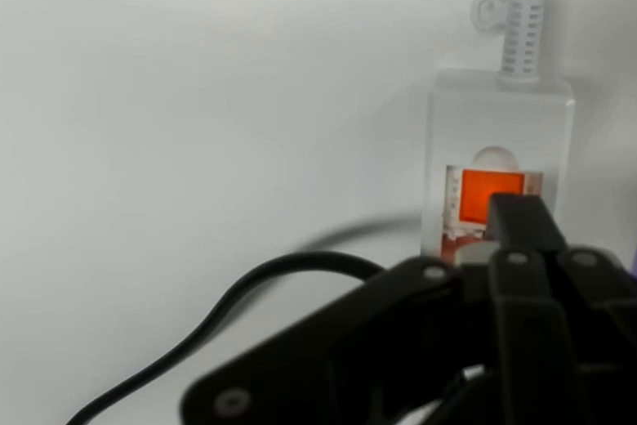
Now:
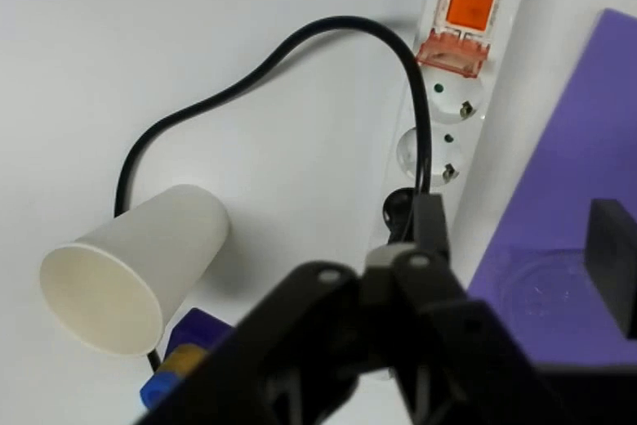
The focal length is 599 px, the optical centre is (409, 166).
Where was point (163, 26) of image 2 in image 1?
[68, 279]
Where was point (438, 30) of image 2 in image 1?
[453, 235]
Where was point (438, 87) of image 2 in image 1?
hidden
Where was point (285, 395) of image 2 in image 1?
on the gripper
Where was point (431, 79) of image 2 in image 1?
hidden
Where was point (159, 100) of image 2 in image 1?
[80, 374]
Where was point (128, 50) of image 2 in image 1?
[26, 317]
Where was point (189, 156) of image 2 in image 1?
out of view
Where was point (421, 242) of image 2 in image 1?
on the gripper
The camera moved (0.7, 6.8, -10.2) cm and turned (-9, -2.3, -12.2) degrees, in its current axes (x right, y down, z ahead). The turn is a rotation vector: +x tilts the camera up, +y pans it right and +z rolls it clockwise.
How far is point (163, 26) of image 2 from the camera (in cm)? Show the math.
Match in image 1: (68, 279)
Lens distortion: small
Corrected for the turn = (68, 279) rotated by (9, 2.3, 12.2) degrees = (96, 113)
Parallax in y = 113 - 26 = 87 px
Pixels from centre = 113 - 166 = -53 px
Depth = (focal length * move down - pixels from centre * move ahead) / parallax = (599 * 6.8 - (-53) * (-10.2)) / 87 = (4073.2 - 540.6) / 87 = 3532.6 / 87 = 40.6 cm
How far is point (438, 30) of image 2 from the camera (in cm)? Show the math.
Match in image 1: (453, 235)
Lens distortion: small
Corrected for the turn = (453, 235) rotated by (9, 2.3, 12.2) degrees = (471, 152)
Parallax in y = 152 - 30 = 122 px
Pixels from centre = 152 - 166 = -14 px
Depth = (focal length * move down - pixels from centre * move ahead) / parallax = (599 * 6.8 - (-14) * (-10.2)) / 122 = (4073.2 - 142.8) / 122 = 3930.4 / 122 = 32.2 cm
